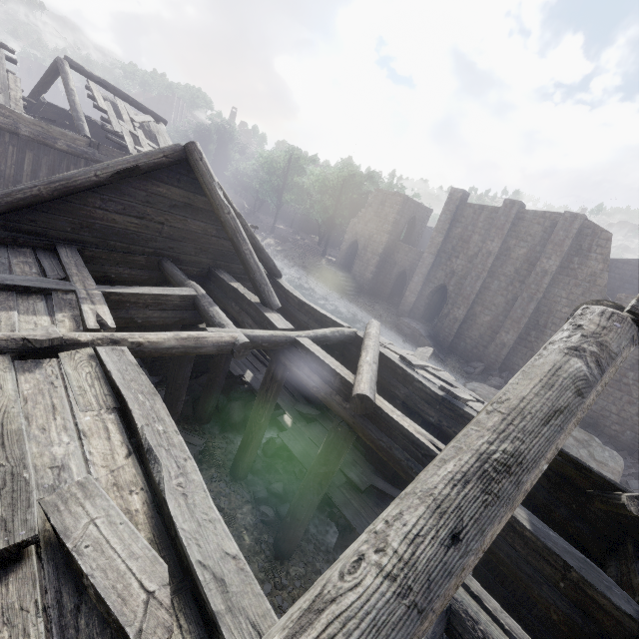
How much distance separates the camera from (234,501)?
8.68 metres

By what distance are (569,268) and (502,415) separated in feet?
86.4

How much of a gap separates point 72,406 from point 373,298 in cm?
3289

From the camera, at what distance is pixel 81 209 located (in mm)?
7516

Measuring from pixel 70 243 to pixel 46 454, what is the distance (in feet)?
21.6

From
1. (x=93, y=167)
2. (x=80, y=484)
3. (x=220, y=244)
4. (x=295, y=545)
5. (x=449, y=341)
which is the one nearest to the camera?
(x=80, y=484)

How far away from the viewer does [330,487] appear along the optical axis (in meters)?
7.79

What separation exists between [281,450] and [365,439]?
5.66m

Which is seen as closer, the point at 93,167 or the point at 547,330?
the point at 93,167

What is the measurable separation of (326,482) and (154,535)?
508 centimetres

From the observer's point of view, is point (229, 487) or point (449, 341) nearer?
point (229, 487)

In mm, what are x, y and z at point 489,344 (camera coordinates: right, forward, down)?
(13778, 25859, 2061)

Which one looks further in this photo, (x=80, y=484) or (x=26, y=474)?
(x=80, y=484)

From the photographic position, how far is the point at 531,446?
1.81 meters

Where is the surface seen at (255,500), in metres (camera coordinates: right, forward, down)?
(-1.81, 8.96, 5.08)

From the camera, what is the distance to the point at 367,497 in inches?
313

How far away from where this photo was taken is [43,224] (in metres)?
7.20

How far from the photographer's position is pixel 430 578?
1419mm

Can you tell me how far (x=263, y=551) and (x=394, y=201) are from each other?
32.2 metres

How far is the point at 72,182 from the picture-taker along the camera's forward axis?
6.99 meters

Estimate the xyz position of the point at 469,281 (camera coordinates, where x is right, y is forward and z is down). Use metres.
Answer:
(12.66, 26.92, -3.24)

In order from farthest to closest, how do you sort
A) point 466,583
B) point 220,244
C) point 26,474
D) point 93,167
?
1. point 220,244
2. point 93,167
3. point 466,583
4. point 26,474

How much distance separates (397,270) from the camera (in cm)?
3375
